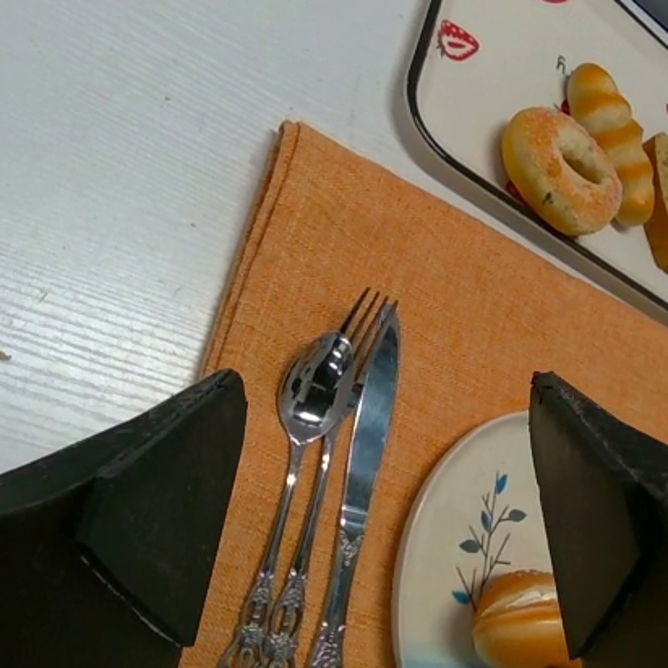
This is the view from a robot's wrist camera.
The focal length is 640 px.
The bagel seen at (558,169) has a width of 96 mm.
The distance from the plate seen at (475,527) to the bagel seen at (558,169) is 227 mm.
